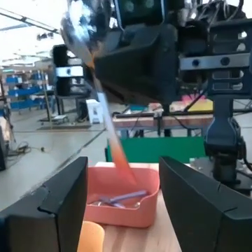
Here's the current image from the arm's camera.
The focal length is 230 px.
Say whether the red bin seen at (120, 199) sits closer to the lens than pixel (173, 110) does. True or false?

true

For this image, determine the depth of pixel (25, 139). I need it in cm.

Approximately 474.0cm.

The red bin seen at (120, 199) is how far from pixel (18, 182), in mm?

Best guess: 2665mm.

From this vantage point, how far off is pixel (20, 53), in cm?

526.5cm.

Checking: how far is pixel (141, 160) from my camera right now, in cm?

Approximately 163.3cm.

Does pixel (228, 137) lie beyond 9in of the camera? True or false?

true

